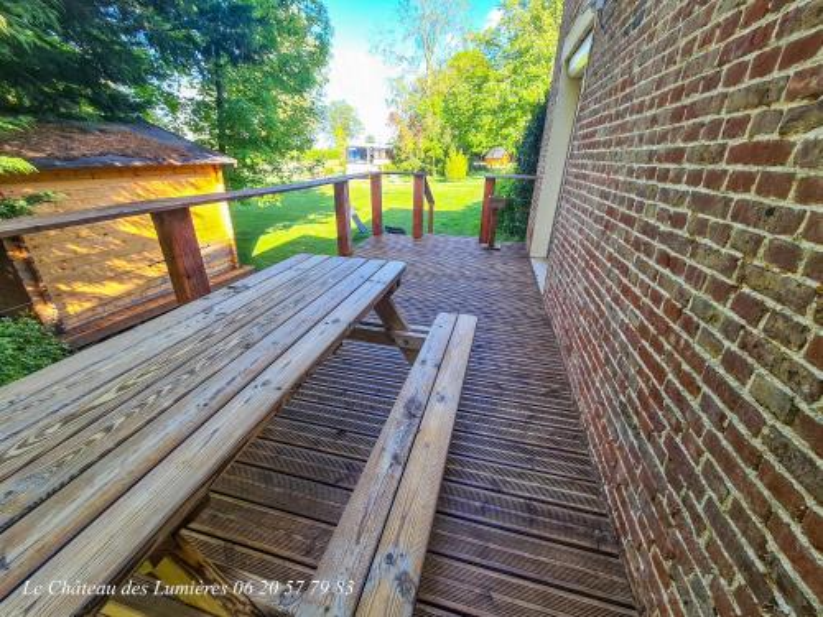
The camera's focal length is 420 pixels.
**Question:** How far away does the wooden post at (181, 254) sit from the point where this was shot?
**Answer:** 3.11 meters

